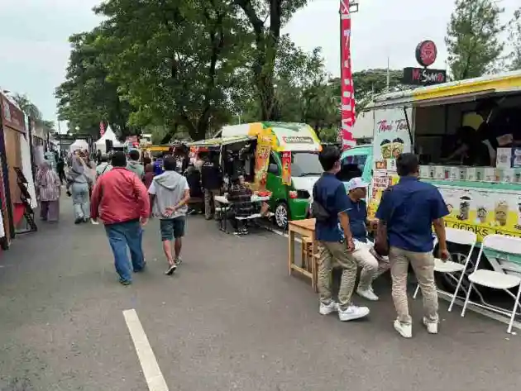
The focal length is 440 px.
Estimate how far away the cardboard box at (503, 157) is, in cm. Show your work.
Opposite edges: (503, 147), (503, 168)
True size ≈ 23.2 cm
Size in the image = 168 - 147 = 21 px
Depth = focal length × true size / size in the image = 440 × 23.2 / 21 = 486.1 cm
